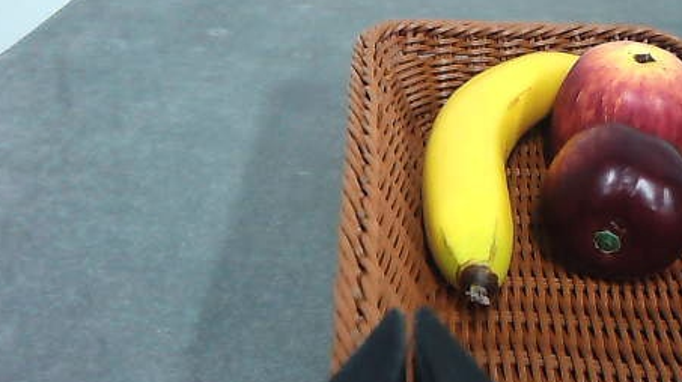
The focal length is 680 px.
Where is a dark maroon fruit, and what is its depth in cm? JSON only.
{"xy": [621, 205], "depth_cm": 27.0}
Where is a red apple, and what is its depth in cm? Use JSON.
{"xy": [625, 81], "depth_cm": 31.6}
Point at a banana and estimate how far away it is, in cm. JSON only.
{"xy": [481, 122], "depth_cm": 31.9}
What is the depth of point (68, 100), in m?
0.41
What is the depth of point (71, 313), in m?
0.27
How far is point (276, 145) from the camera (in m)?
0.39
